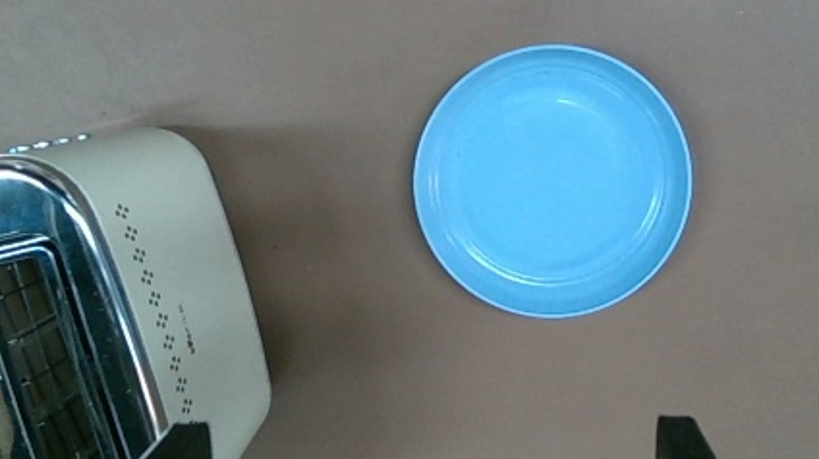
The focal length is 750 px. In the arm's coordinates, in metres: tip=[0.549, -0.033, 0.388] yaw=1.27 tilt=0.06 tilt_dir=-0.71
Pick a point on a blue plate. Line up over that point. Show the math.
Blue plate: pixel (553, 182)
Spot straight below the gripper: (485, 163)
Gap right in the image ≈ 0.050 m
Gap up in the image ≈ -0.015 m
Image right, in the arm's axes = (cos(yaw), sin(yaw)) = (cos(1.27), sin(1.27)) = (0.296, 0.955)
Image up, in the arm's axes = (-sin(yaw), cos(yaw)) = (-0.955, 0.296)
Move = gap right × image right + gap up × image up = 0.050 × (0.296, 0.955) + (-0.015) × (-0.955, 0.296) = (0.029, 0.043) m
Target = tip + move = (0.549, -0.033) + (0.029, 0.043) = (0.578, 0.010) m
Distance to move = √(0.029² + 0.043²) = 0.052 m
Lined up already (within 0.02 m)? 0.052 ≥ 0.02, so no
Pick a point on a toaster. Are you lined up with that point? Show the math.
Toaster: pixel (153, 301)
Spot straight below the gripper: (485, 163)
Gap right in the image ≈ -0.183 m
Gap up in the image ≈ -0.052 m
Image right, in the arm's axes = (cos(yaw), sin(yaw)) = (cos(1.27), sin(1.27)) = (0.296, 0.955)
Image up, in the arm's axes = (-sin(yaw), cos(yaw)) = (-0.955, 0.296)
Move = gap right × image right + gap up × image up = -0.183 × (0.296, 0.955) + (-0.052) × (-0.955, 0.296) = (-0.005, -0.190) m
Target = tip + move = (0.549, -0.033) + (-0.005, -0.190) = (0.544, -0.223) m
Distance to move = √((-0.005)² + (-0.190)²) = 0.190 m
Lined up (within 0.02 m)? 0.190 ≥ 0.02, so no
